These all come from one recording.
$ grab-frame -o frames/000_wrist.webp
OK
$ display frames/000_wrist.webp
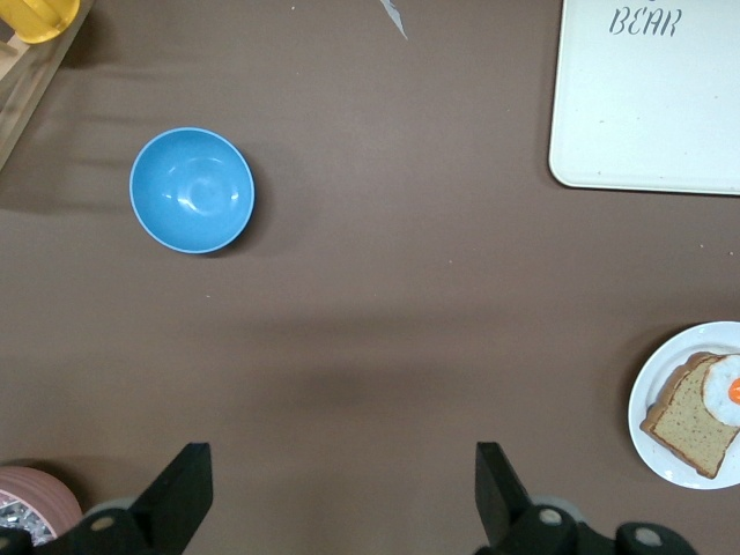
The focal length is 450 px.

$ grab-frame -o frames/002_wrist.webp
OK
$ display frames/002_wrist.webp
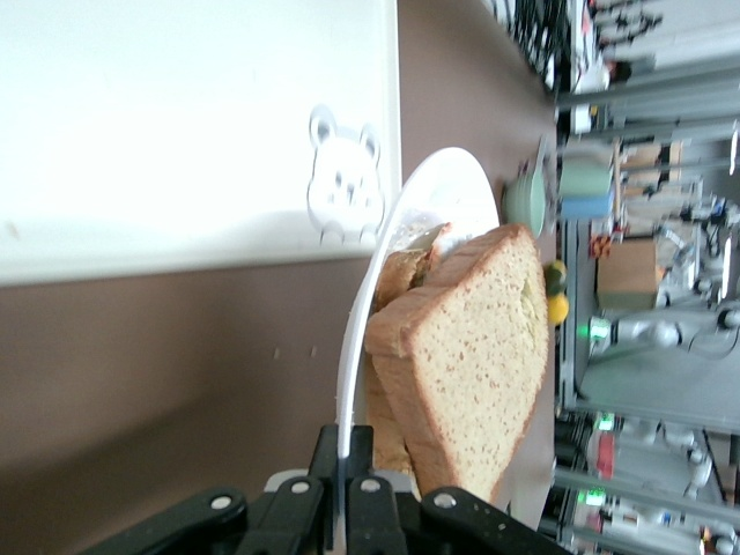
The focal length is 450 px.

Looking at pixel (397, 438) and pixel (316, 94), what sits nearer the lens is pixel (397, 438).
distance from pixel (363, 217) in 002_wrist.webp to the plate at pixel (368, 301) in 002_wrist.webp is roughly 9.6 inches
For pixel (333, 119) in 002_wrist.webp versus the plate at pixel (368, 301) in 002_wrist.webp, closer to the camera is the plate at pixel (368, 301) in 002_wrist.webp.
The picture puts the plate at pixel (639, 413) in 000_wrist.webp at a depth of 22.3 inches.
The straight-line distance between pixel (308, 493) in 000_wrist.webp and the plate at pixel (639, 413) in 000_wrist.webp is 17.4 inches.
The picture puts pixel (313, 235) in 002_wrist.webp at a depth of 13.1 inches.
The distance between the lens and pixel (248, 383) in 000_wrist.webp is 22.5 inches.
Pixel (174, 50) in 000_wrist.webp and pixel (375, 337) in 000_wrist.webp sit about 16.3 inches from each other.
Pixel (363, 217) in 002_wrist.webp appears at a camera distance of 15.4 inches.
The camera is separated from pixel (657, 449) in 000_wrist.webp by 22.3 inches.
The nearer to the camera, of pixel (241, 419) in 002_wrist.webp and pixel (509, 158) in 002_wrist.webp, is pixel (241, 419) in 002_wrist.webp.
